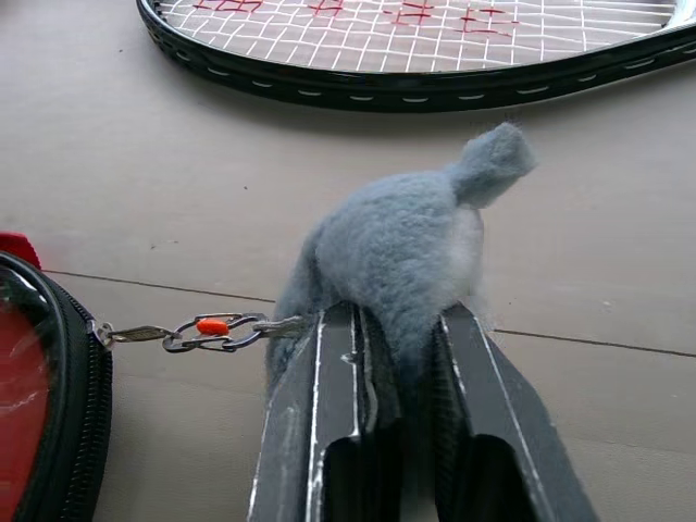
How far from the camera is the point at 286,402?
62 mm

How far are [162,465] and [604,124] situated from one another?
0.714 feet

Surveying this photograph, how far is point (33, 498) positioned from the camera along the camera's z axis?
0.11m

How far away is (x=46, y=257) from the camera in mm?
169

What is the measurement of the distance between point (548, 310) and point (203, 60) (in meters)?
0.21

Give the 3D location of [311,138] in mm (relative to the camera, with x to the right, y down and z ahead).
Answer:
(-14, -57, 199)

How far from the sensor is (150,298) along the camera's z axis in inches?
5.88

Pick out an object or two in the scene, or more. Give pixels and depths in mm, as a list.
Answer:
- fuzzy grey-blue charm (397, 245): 80 mm

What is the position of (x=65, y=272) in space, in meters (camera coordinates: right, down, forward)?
(-0.106, 0.004, 0.163)

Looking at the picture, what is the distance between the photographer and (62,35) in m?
0.28

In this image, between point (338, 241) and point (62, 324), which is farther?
point (62, 324)

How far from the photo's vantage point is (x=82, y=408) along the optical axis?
0.397ft

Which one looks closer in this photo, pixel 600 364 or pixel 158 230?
pixel 600 364

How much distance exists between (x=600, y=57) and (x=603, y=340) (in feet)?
0.47

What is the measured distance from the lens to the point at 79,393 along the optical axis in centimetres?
12.3

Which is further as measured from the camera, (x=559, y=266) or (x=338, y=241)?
(x=559, y=266)

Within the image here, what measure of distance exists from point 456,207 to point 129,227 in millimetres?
138

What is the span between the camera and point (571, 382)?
0.411ft
